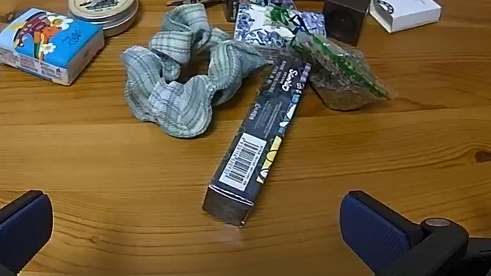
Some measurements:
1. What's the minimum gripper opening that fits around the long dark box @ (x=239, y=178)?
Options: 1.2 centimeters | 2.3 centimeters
2.3 centimeters
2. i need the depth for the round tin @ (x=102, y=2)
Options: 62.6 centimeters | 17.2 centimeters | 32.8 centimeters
32.8 centimeters
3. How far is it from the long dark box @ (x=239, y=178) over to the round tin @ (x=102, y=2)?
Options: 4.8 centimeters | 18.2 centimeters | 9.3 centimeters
18.2 centimeters
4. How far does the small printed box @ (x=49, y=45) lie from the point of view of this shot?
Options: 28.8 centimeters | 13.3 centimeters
28.8 centimeters
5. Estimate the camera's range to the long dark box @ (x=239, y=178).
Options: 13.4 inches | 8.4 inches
8.4 inches
